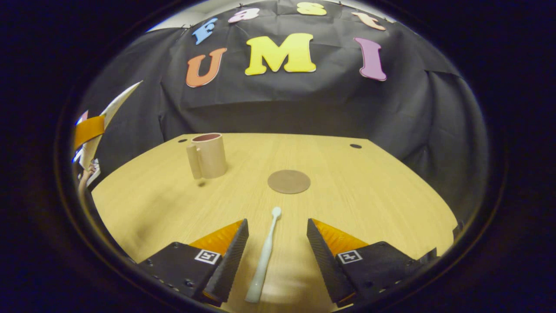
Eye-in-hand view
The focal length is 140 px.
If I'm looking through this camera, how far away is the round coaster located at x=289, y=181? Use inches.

11.9 inches.

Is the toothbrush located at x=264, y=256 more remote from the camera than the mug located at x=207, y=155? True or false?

False.

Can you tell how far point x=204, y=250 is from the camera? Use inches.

2.7 inches.

